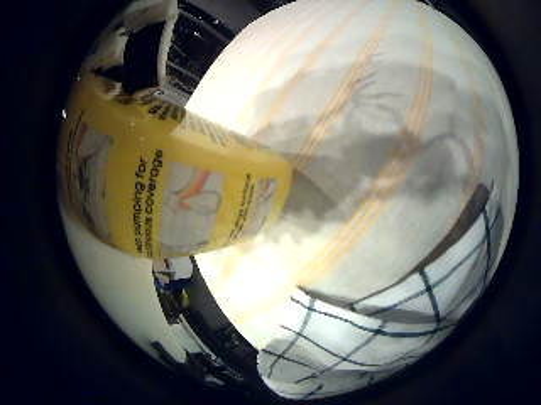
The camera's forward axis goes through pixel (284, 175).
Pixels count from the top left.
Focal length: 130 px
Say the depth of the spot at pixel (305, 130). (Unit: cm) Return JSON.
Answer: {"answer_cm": 11.3}
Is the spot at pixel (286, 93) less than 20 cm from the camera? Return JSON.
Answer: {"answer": true}
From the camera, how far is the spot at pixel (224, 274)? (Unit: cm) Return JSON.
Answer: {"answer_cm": 12.8}
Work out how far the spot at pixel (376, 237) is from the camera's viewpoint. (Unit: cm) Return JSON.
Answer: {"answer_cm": 6.5}
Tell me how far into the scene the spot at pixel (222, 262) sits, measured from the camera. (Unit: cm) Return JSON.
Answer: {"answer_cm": 13.3}
